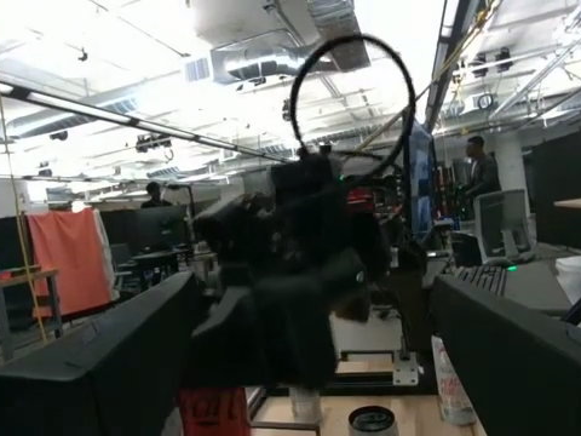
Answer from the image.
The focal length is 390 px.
Which has the lower depth value, the spot at <67, 38> or the spot at <541, 325>?
Options: the spot at <541, 325> | the spot at <67, 38>
the spot at <541, 325>
From where the camera sits, does the spot at <525, 328> lie nearer than the spot at <251, 102>?
Options: No | Yes
Yes
Of the spot at <101, 330> and the spot at <521, 253>, which lies nearer to the camera?
Options: the spot at <521, 253> | the spot at <101, 330>
the spot at <101, 330>
Compute the depth of the spot at <32, 143> in camera coordinates.
Options: 50.91 meters | 4.83 meters | 23.22 meters | 10.59 meters
4.83 meters
Distance, the spot at <521, 253> to the spot at <67, 38>?
Options: 9.17 meters | 19.12 meters | 4.40 meters | 2.11 meters
4.40 meters
Find the distance between the spot at <251, 102> and the spot at <541, 325>.
Options: 5.35 meters | 3.51 meters
5.35 meters
Based on this photo, what's the distance between the spot at <32, 143> and the spot at <525, 328>?
Options: 5.88 meters | 8.93 meters | 13.57 meters | 3.87 meters
5.88 meters
